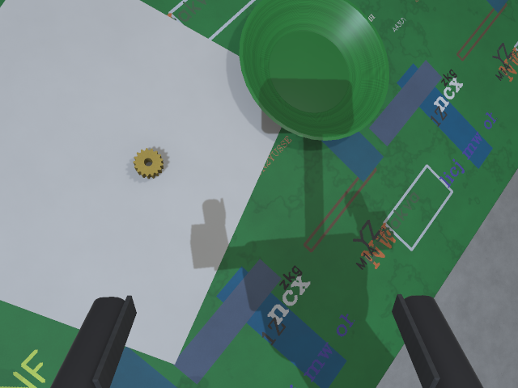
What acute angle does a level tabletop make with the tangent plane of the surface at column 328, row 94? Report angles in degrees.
0°
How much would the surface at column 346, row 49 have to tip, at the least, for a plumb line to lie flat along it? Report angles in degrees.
62°
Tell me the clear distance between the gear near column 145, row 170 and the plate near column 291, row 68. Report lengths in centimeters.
9.2 centimeters
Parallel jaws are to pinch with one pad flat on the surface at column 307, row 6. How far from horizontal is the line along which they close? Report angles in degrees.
54°
